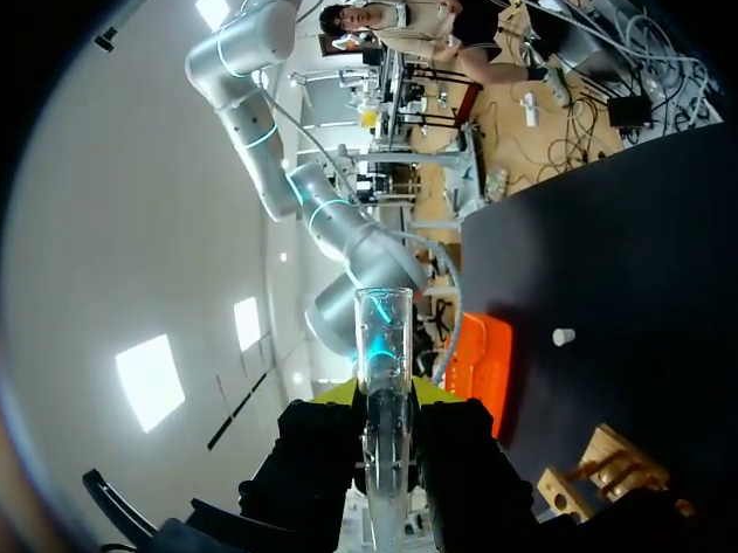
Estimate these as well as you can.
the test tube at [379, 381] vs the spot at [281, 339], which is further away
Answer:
the spot at [281, 339]
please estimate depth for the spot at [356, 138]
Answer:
5.10 m
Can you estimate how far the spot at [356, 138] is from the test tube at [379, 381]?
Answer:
5.95 m
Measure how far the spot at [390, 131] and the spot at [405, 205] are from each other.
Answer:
2.74 m
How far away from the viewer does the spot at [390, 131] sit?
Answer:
2.18 m
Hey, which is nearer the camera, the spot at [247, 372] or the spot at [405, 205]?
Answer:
the spot at [247, 372]
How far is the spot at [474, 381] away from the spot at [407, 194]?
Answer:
4.58 m
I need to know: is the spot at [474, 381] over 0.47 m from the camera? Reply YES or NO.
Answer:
NO
